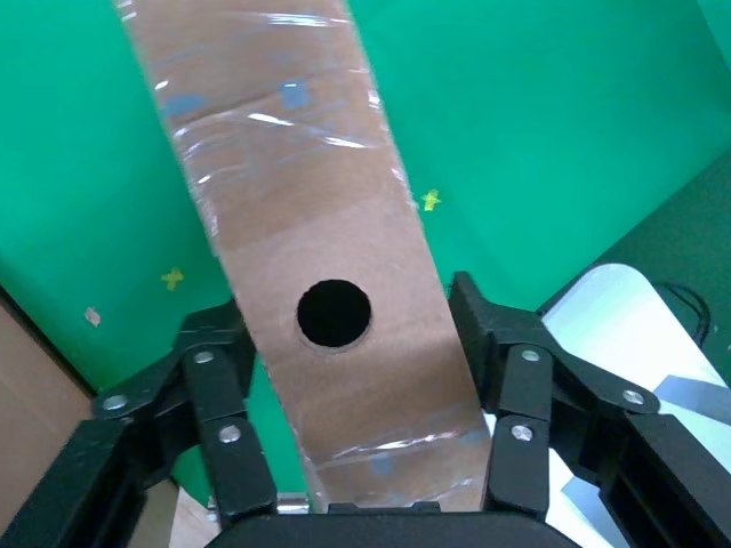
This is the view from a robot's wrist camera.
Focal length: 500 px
Input: Quick one: depth of point [63, 99]?
1) 61 cm
2) 125 cm
3) 30 cm
4) 15 cm
Output: 3
Input: Quick one: depth of point [481, 97]?
1) 84 cm
2) 40 cm
Output: 2
Input: Quick one: depth of point [426, 25]?
1) 55 cm
2) 38 cm
3) 26 cm
4) 80 cm
Output: 2
Input: Quick one: depth of point [610, 212]?
1) 46 cm
2) 33 cm
Output: 1
Input: Quick one: depth of point [618, 126]?
1) 63 cm
2) 45 cm
3) 88 cm
Output: 2
